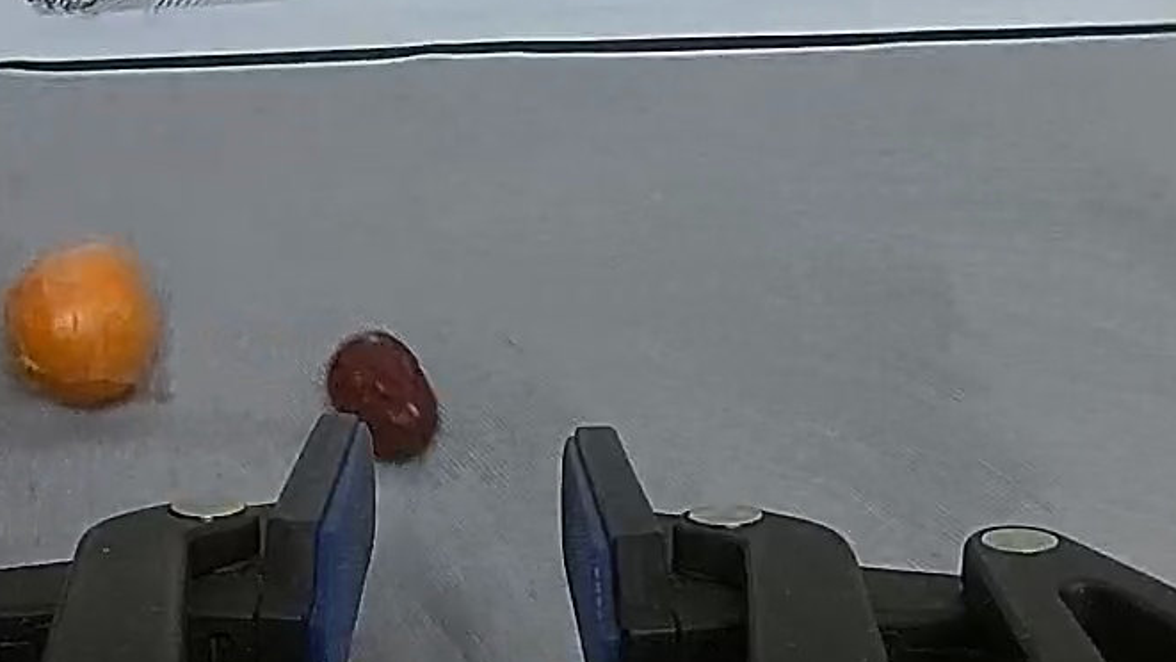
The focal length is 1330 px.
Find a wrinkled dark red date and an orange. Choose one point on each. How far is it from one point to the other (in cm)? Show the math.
Wrinkled dark red date: at (376, 376), depth ≈ 30.3 cm
Orange: at (80, 312), depth ≈ 30.7 cm
Gap across the image ≈ 7.3 cm
Depth gap = 30.7 - 30.3 = 0.4 cm
Straight-line distance = √(gap across the image² + depth gap²) = √(7.3² + 0.4²) = 7.3 cm
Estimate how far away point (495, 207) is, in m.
0.353
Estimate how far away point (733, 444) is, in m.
0.287
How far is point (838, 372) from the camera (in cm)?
29.5
